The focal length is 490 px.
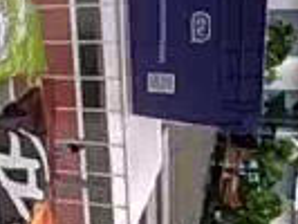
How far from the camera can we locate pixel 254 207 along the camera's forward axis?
9.851 meters

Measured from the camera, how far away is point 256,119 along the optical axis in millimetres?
1225

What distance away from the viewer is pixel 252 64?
3.868 feet

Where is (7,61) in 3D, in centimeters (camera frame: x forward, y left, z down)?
(28.7, 8.7, -3.1)

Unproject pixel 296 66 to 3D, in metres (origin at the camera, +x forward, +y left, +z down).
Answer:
(9.818, -2.779, -0.896)

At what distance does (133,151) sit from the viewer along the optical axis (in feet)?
4.591

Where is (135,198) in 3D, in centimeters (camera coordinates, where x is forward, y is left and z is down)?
(143.8, 4.6, 25.1)

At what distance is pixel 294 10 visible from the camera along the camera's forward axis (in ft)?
36.486

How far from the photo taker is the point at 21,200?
0.287 metres

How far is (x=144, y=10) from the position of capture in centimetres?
120.6

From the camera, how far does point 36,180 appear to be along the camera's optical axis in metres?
0.304

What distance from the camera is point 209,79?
4.006 ft
